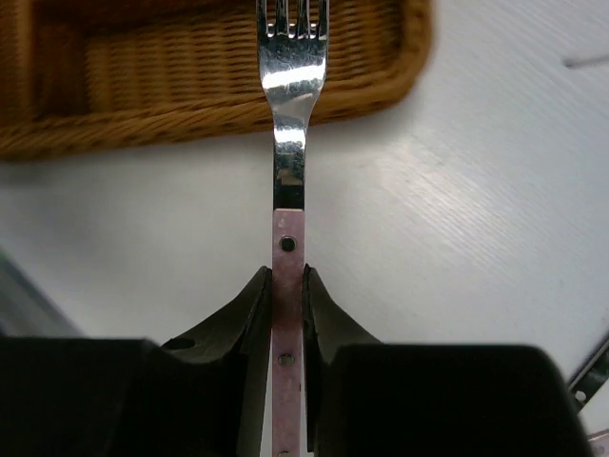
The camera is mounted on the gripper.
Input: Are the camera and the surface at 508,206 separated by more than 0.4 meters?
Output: no
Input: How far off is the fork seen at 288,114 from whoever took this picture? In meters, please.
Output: 0.133
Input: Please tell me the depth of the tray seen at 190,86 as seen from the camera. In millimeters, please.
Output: 288
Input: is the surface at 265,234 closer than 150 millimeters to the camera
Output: no
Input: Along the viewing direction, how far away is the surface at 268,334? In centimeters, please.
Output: 11.9
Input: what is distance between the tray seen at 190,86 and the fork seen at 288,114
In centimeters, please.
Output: 19.0
